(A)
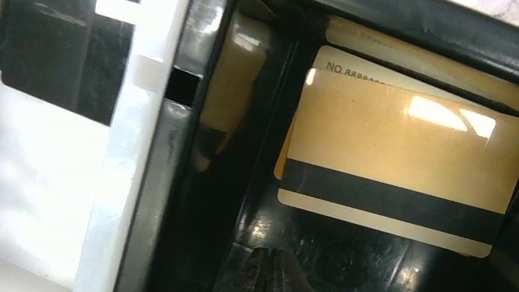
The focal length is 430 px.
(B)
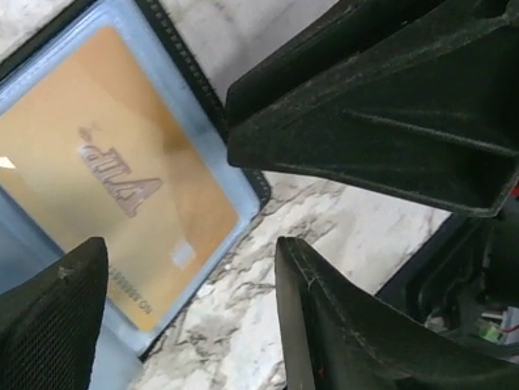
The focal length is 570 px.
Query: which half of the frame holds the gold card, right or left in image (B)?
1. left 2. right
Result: 1.
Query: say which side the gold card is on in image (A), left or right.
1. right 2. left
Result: 1.
